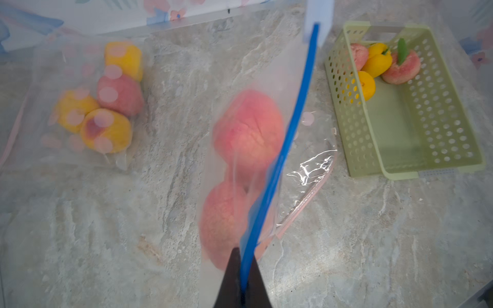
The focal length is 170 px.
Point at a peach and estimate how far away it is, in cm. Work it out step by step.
Pixel: (399, 74)
Opposite edges: (392, 62), (416, 74)
Size in pixels = √((416 − 392)² + (74 − 62)²) = 27 px
Actual size ≈ 5.6 cm
Depth = focal length × actual size / size in pixels = 170 × 5.6 / 27 = 35.3 cm
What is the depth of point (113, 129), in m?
0.265
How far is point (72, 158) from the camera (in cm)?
28.9
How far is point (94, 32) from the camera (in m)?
0.367
